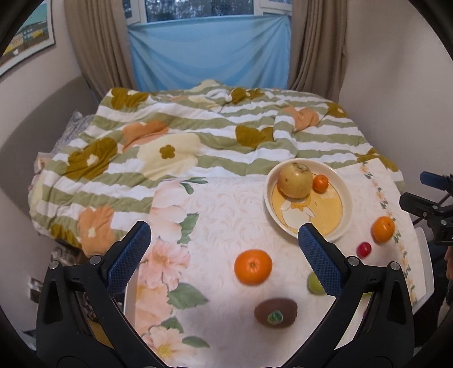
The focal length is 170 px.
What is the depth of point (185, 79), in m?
1.320
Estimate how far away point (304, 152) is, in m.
0.723
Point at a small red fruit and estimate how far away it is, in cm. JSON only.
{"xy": [364, 249], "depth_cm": 23.0}
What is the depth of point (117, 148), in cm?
76.6
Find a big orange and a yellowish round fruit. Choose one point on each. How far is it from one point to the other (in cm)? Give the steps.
Big orange: at (254, 263), depth ≈ 22.6 cm
Yellowish round fruit: at (294, 182), depth ≈ 30.7 cm
Offset in the image plane ≈ 14.4 cm
Depth offset = 30.7 - 22.6 = 8.1 cm
Distance = √(offset in the image plane² + depth offset²) = √(14.4² + 8.1²) = 16.5 cm
